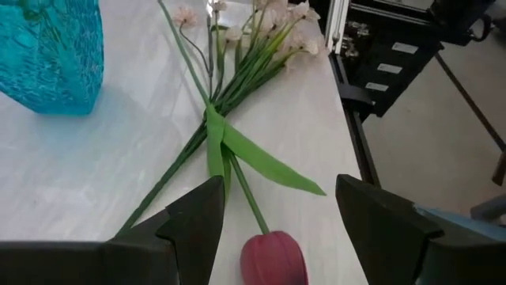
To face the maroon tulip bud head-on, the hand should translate 0.001 meters left and 0.045 meters down.
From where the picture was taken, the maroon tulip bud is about 0.133 meters away.
